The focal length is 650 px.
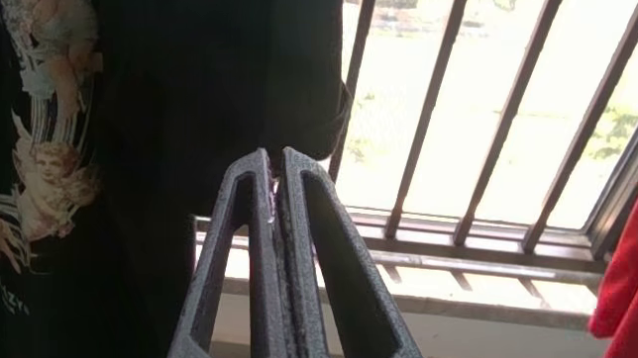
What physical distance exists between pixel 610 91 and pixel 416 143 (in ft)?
1.068

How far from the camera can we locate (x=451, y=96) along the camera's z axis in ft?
3.856

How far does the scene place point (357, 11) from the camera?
107.1cm

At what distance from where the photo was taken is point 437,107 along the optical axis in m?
1.189

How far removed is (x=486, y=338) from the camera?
4.392 feet

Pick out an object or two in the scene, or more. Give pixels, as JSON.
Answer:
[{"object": "black garment", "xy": [57, 33]}]

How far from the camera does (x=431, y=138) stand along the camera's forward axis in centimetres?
123.2

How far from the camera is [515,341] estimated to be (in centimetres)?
134.4

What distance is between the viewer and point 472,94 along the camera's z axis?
3.858 feet

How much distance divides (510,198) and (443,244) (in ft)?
0.529

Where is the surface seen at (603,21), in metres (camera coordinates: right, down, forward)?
(0.442, -0.249, 1.103)

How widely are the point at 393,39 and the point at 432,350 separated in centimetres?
64.2

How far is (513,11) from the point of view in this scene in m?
1.085

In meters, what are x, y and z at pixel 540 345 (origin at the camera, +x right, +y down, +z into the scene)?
(0.434, 0.334, 1.353)

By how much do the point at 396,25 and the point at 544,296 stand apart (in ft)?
1.992
